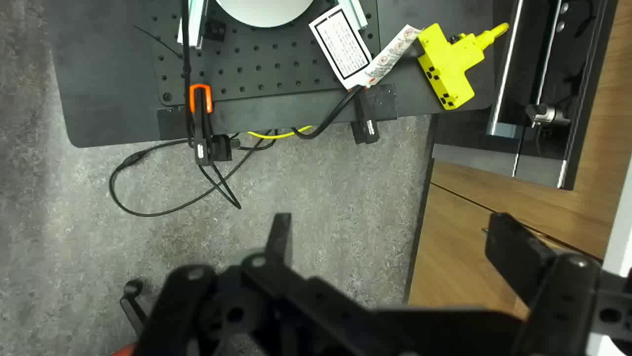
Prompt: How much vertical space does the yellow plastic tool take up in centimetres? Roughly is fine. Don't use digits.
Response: four centimetres

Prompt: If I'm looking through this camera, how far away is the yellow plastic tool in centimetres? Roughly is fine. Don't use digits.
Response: forty-six centimetres

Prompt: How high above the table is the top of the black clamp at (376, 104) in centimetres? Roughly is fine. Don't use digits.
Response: three centimetres

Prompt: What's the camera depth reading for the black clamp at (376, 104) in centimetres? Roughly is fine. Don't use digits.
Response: fifty centimetres

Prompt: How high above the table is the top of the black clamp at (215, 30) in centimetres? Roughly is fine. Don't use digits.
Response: three centimetres

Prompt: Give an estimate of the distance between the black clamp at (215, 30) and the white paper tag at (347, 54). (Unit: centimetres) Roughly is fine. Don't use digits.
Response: eighteen centimetres

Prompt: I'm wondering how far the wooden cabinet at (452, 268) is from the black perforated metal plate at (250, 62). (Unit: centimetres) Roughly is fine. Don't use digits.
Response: seventy-four centimetres

